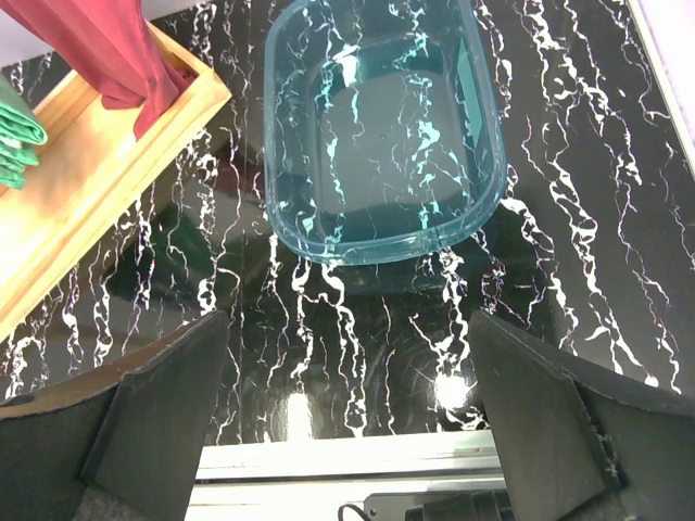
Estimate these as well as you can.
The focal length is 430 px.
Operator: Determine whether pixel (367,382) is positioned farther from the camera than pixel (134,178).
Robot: no
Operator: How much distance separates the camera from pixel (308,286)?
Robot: Roughly 0.511m from the viewpoint.
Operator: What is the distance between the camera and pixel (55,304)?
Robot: It's roughly 0.605m from the lens.
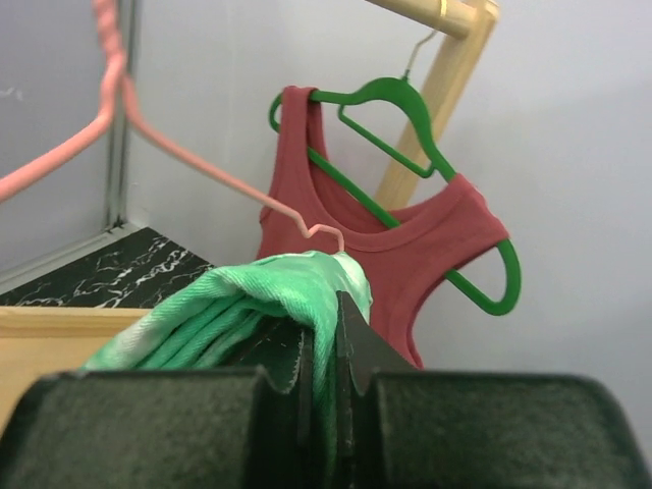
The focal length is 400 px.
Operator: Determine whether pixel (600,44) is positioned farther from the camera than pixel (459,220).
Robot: yes
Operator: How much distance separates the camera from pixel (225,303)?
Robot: Roughly 0.109m from the viewpoint.
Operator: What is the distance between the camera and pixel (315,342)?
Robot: It's roughly 0.100m from the lens.
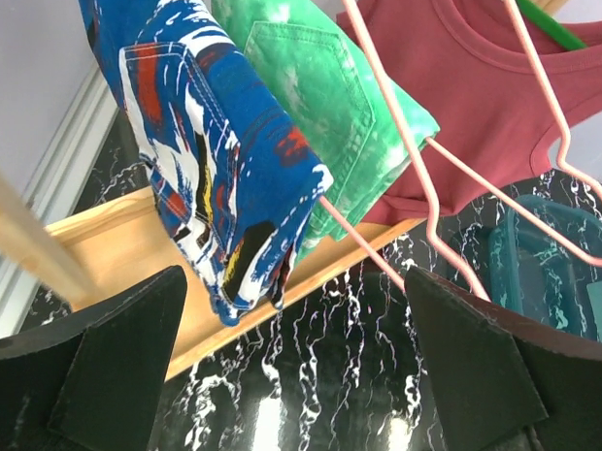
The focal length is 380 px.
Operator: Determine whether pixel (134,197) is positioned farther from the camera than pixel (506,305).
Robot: no
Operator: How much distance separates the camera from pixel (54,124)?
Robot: Roughly 0.580m from the viewpoint.
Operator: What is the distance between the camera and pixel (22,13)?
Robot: It's roughly 0.455m from the lens.
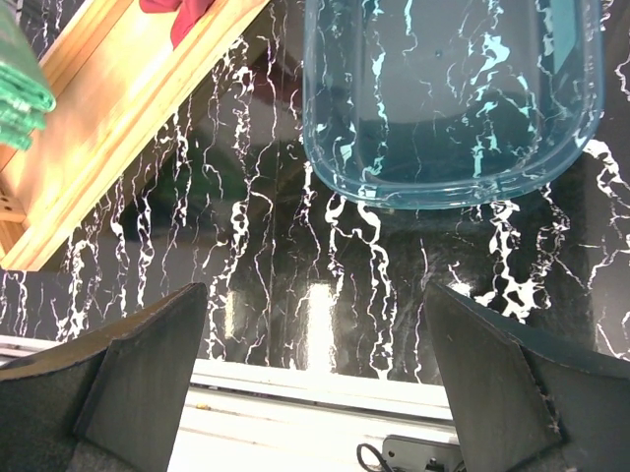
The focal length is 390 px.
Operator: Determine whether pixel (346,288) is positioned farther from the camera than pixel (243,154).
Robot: no
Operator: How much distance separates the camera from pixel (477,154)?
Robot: Roughly 0.396m from the viewpoint.
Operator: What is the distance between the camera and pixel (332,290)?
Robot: It's roughly 0.437m from the lens.
